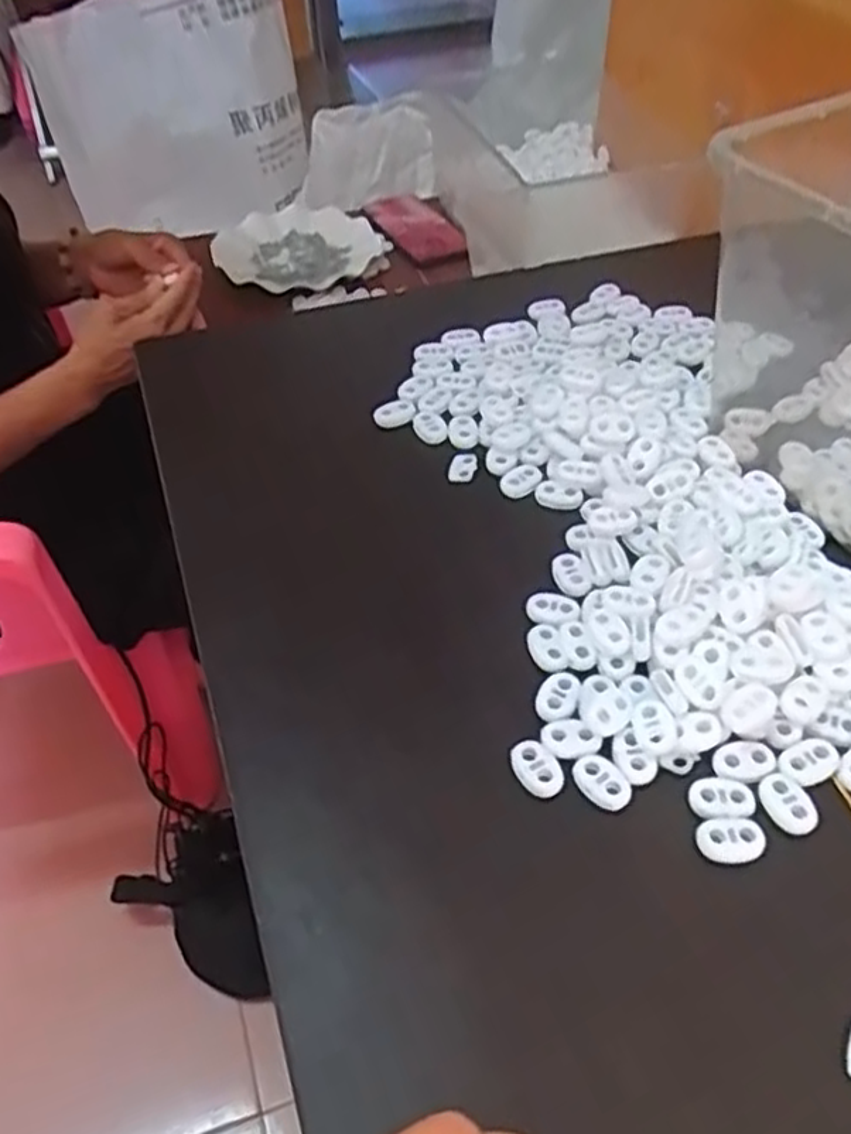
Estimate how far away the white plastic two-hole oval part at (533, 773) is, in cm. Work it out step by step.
Opposite edges: (513, 747), (560, 793)
Physical span ≈ 2.4 cm
Apparent span = sqrt((560 - 513)^2 + (793 - 747)^2) = 66 px
Focal length ≈ 890 px
Depth = focal length * physical span / apparent span = 890 * 2.4 / 66 = 32.4 cm
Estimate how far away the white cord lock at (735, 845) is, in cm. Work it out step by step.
Opposite edges: (695, 842), (766, 842)
Physical span ≈ 2.4 cm
Apparent span = 766 - 695 = 71 px
Depth = focal length * physical span / apparent span = 890 * 2.4 / 71 = 30.1 cm
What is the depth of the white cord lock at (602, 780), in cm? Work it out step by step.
Opposite edges: (578, 759), (626, 807)
Physical span ≈ 2.4 cm
Apparent span = sqrt((626 - 578)^2 + (807 - 759)^2) = 68 px
Depth = focal length * physical span / apparent span = 890 * 2.4 / 68 = 31.4 cm
